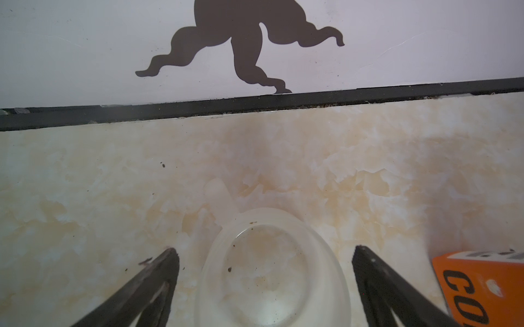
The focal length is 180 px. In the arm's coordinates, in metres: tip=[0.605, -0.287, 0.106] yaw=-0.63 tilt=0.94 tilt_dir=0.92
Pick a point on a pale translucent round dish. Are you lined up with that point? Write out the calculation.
Pale translucent round dish: at (272, 282)
Going straight down, the gripper lands at: (260, 258)
Error right in the picture ~ 0.011 m
Error up in the picture ~ -0.018 m
Picture right, in the arm's axes = (cos(yaw), sin(yaw)) = (cos(-0.63), sin(-0.63)) = (0.808, -0.589)
Picture up, in the arm's axes = (-sin(yaw), cos(yaw)) = (0.589, 0.808)
Move = error right * picture right + error up * picture up = 0.011 * (0.808, -0.589) + (-0.018) * (0.589, 0.808) = (-0.002, -0.021) m
Target = tip + move = (0.605, -0.287) + (-0.002, -0.021) = (0.603, -0.308) m
Length of the move = sqrt((-0.002)**2 + (-0.021)**2) = 0.021 m
Lined up (within 0.02 m)? 0.021 >= 0.02, so no
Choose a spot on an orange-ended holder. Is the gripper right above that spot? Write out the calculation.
Orange-ended holder: at (482, 289)
Going straight down, the gripper lands at: (260, 258)
Error right in the picture ~ 0.165 m
Error up in the picture ~ -0.019 m
Picture right, in the arm's axes = (cos(yaw), sin(yaw)) = (cos(-0.63), sin(-0.63)) = (0.808, -0.589)
Picture up, in the arm's axes = (-sin(yaw), cos(yaw)) = (0.589, 0.808)
Move = error right * picture right + error up * picture up = 0.165 * (0.808, -0.589) + (-0.019) * (0.589, 0.808) = (0.122, -0.113) m
Target = tip + move = (0.605, -0.287) + (0.122, -0.113) = (0.727, -0.400) m
Length of the move = sqrt(0.122**2 + (-0.113)**2) = 0.166 m
Lined up (within 0.02 m)? 0.166 >= 0.02, so no
